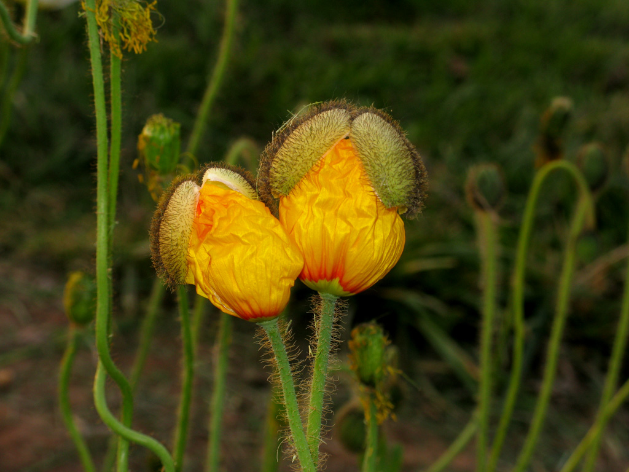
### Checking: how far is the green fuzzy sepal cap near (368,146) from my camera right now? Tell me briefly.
The distance between the lens and the green fuzzy sepal cap near (368,146) is 0.15 metres.

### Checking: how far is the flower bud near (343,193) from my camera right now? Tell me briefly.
The distance between the lens and the flower bud near (343,193) is 0.15 metres.

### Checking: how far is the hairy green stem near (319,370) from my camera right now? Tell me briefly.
The distance between the lens and the hairy green stem near (319,370) is 0.15 metres.

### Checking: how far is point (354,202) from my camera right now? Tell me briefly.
The distance between the lens and point (354,202) is 0.15 metres.

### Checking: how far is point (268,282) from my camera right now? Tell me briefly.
The distance between the lens and point (268,282) is 0.15 metres.

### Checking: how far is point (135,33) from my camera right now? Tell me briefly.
The distance between the lens and point (135,33) is 0.17 metres.

